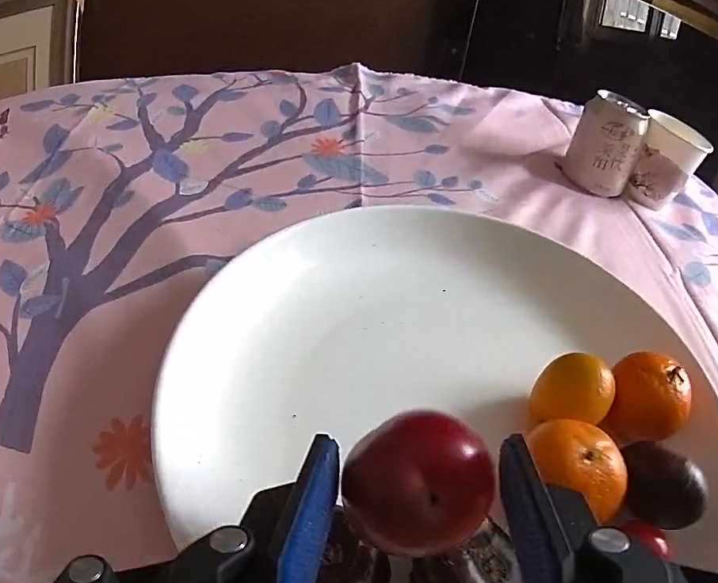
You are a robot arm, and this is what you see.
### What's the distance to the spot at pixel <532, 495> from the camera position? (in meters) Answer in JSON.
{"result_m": 0.089}

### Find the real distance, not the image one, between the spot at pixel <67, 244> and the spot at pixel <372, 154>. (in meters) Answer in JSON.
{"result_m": 0.242}

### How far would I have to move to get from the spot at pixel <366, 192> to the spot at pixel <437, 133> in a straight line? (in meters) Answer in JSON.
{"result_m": 0.137}

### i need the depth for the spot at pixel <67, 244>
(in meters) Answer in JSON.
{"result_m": 0.266}

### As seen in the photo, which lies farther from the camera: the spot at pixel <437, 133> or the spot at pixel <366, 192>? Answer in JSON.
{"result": "spot at pixel <437, 133>"}

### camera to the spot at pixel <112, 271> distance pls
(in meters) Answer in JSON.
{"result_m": 0.253}

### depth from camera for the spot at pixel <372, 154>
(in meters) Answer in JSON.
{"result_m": 0.388}

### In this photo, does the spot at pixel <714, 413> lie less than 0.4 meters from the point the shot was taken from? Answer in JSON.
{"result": true}

